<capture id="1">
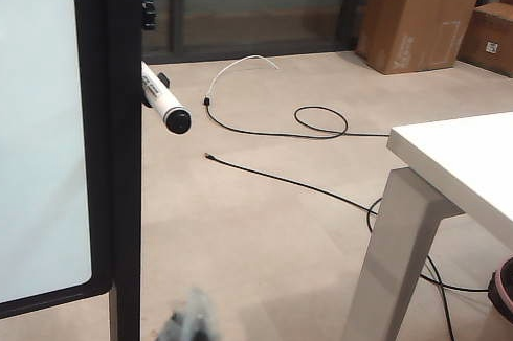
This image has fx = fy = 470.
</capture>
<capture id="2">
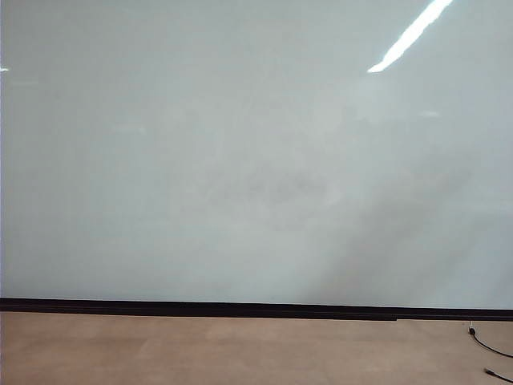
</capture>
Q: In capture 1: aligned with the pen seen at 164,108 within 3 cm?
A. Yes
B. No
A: B
